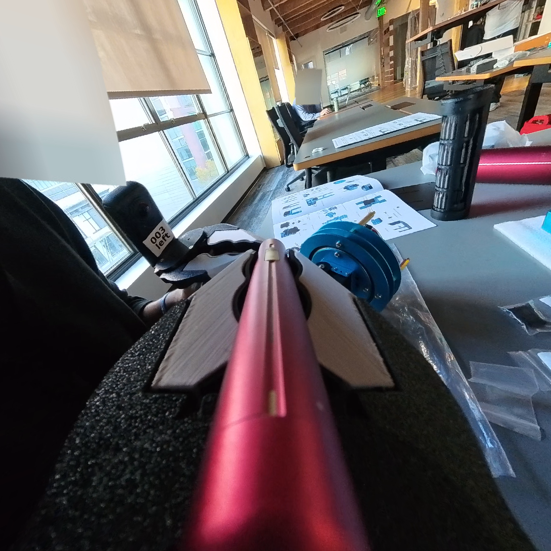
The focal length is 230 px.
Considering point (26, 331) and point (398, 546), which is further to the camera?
point (26, 331)

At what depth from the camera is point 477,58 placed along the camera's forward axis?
2.368 metres

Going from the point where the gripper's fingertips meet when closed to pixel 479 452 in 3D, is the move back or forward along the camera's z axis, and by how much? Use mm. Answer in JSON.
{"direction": "back", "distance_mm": 102}

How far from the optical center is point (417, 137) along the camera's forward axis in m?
0.940

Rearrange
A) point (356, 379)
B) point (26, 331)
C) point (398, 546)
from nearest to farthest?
point (398, 546), point (356, 379), point (26, 331)

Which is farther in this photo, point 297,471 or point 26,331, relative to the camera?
point 26,331

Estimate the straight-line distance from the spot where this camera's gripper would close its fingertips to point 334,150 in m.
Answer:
1.101

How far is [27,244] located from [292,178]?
396.0 cm

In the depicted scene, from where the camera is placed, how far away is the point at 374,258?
23.5 centimetres

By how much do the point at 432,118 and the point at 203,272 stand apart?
1254mm

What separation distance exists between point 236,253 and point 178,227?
236.3 centimetres

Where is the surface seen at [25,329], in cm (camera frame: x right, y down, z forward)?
(-23.2, 5.0, 21.5)

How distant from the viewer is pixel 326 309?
8.8 centimetres

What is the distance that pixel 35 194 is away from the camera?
282 millimetres

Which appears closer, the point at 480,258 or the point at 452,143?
the point at 480,258

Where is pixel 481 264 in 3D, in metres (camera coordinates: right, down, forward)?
(0.272, -0.015, 0.306)

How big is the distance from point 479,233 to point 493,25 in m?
4.719

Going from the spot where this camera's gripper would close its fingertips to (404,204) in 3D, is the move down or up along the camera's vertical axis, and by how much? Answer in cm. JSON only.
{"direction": "up", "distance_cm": 13.2}

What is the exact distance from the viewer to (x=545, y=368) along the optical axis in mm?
196

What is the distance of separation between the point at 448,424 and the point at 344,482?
0.031 m

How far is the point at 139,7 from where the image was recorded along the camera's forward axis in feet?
6.907

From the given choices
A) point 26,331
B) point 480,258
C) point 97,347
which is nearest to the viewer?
point 26,331

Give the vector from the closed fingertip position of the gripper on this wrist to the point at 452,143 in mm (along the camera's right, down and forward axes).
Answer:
(260, -178, 186)

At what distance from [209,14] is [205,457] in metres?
5.500

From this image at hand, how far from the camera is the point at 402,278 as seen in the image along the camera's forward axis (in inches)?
12.85

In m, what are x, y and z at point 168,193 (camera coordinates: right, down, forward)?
(-1.183, -0.909, 2.565)

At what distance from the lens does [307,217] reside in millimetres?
572
